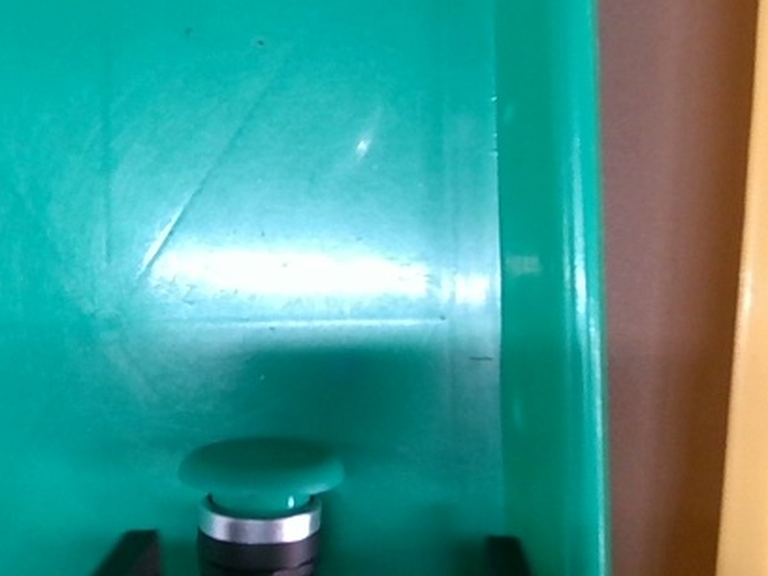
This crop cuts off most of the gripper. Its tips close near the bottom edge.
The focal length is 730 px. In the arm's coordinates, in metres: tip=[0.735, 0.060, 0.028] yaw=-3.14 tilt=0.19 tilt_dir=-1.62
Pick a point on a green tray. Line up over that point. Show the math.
Green tray: at (172, 149)
Going straight down, the gripper lands at: (333, 535)
Error right in the image ≈ -0.042 m
Error up in the image ≈ 0.104 m
Image right, in the arm's axes = (cos(yaw), sin(yaw)) = (cos(-3.14), sin(-3.14)) = (-1.000, -0.002)
Image up, in the arm's axes = (-sin(yaw), cos(yaw)) = (0.002, -1.000)
Move = error right × image right + error up × image up = -0.042 × (-1.000, -0.002) + 0.104 × (0.002, -1.000) = (0.042, -0.104) m
New position = tip + move = (0.735, 0.060) + (0.042, -0.104) = (0.777, -0.044) m
Length of the move = √(0.042² + (-0.104)²) = 0.112 m
Already lined up (within 0.02 m)? 0.112 ≥ 0.02, so no
